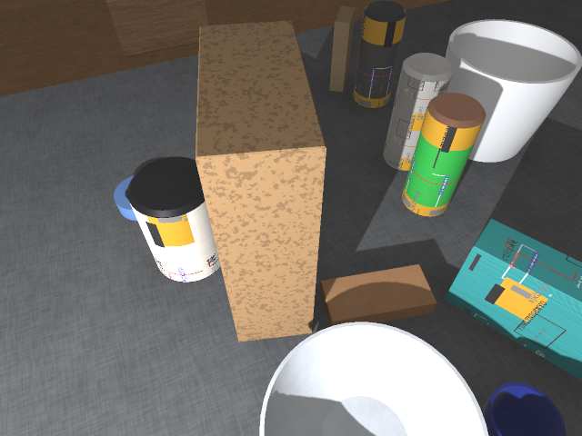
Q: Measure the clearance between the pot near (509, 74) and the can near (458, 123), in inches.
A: 2.4 inches
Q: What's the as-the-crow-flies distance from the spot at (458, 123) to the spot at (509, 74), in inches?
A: 10.0 inches
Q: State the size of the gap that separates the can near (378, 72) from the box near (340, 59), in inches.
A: 0.7 inches
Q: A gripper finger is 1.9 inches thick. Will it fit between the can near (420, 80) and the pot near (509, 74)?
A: no
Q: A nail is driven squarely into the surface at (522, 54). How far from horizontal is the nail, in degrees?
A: 6°
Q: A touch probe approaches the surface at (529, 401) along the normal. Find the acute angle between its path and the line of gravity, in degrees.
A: 81°
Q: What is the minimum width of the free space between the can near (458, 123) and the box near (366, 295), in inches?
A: 3.1 inches
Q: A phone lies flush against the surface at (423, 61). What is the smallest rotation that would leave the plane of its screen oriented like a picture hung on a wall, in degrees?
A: 90°
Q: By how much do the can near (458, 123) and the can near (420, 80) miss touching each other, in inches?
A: 0.9 inches
